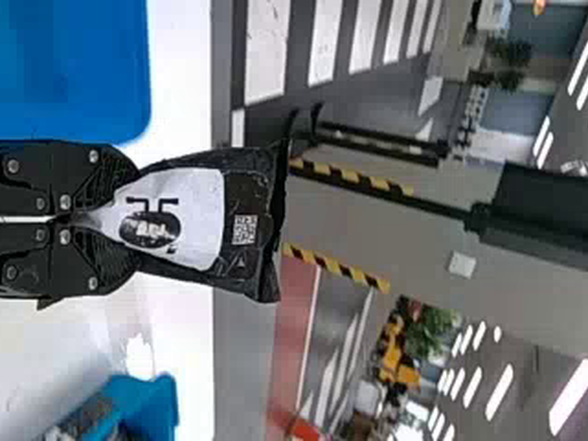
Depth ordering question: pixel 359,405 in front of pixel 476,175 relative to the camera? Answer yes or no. No
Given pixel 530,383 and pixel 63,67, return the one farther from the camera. pixel 530,383
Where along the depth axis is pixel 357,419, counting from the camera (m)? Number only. 9.29
